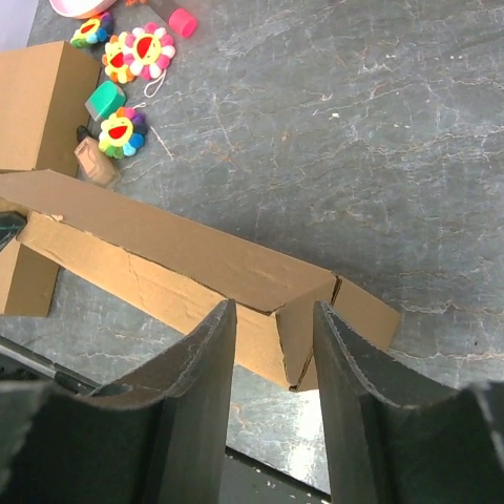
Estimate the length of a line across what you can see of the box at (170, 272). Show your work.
Real size ≈ 5.9 cm
Opposite edges: (151, 315), (195, 222)
Apparent size = √((195 − 151)² + (315 − 222)²) = 103 px
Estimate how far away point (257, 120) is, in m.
0.46
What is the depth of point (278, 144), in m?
0.44
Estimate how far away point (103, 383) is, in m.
0.50
